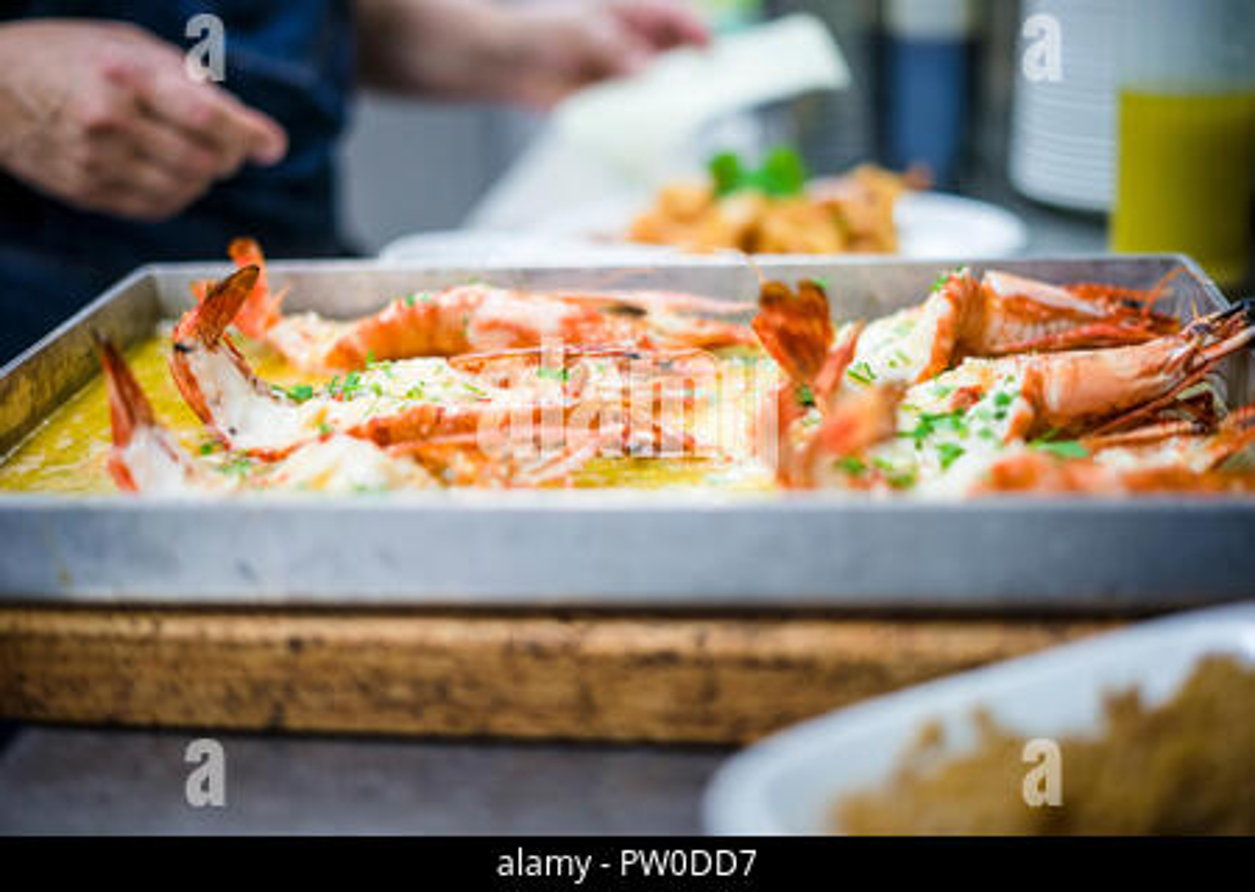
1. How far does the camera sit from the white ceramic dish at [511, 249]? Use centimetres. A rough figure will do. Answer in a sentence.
Relative to the camera, the white ceramic dish at [511, 249] sits at a depth of 80 centimetres.
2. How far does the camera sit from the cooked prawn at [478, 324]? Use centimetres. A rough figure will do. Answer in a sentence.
Relative to the camera, the cooked prawn at [478, 324] sits at a depth of 69 centimetres.
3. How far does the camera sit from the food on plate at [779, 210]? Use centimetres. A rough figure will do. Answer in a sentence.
Relative to the camera, the food on plate at [779, 210] sits at a depth of 92 centimetres.
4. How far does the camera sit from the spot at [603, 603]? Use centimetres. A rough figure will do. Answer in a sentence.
Relative to the camera, the spot at [603, 603] sits at a depth of 55 centimetres.
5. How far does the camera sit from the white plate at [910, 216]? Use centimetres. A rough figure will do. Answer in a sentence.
Relative to the camera, the white plate at [910, 216] sits at a depth of 95 centimetres.
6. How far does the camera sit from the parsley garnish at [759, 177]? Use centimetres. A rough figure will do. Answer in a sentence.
Relative to the camera, the parsley garnish at [759, 177] sits at a depth of 95 centimetres.
